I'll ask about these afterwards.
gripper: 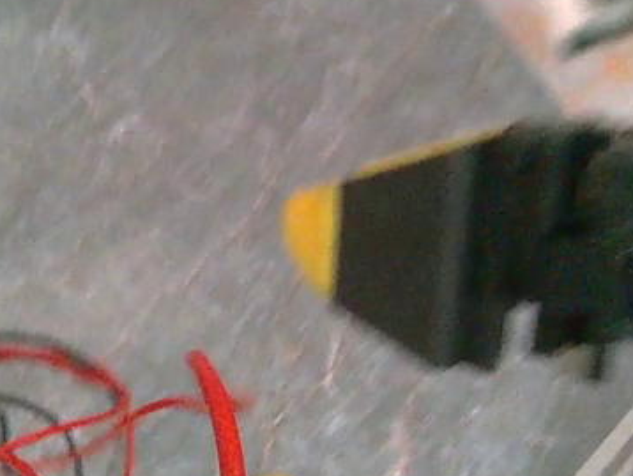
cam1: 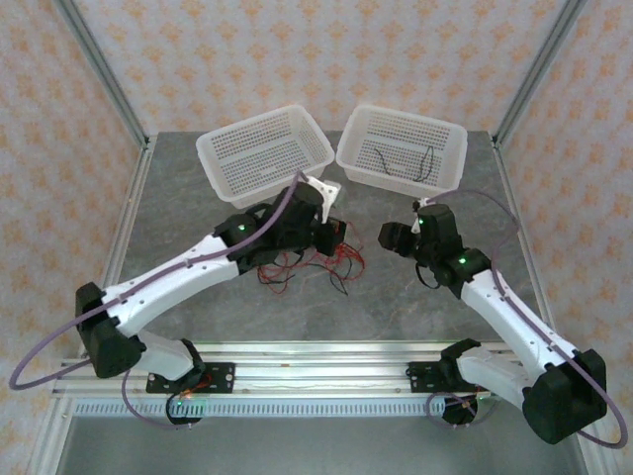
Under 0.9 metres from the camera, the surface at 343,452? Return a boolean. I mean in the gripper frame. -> True
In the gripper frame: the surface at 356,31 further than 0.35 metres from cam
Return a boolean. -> True
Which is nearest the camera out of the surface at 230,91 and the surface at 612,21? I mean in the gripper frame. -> The surface at 612,21
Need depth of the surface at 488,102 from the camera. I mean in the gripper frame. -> Approximately 0.564 metres
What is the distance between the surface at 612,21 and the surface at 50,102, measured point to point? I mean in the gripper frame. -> Approximately 0.306 metres
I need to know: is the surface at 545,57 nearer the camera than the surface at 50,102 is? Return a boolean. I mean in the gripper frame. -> False
